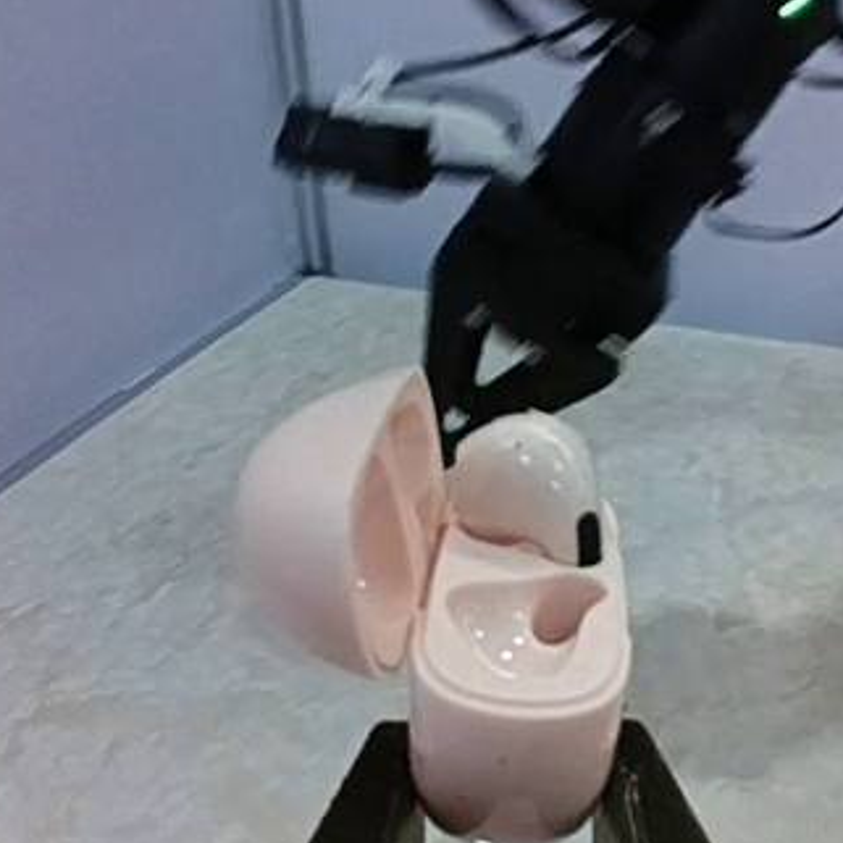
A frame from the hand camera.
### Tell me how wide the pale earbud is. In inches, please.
roughly 0.6 in

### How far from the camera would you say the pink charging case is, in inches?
roughly 3.1 in

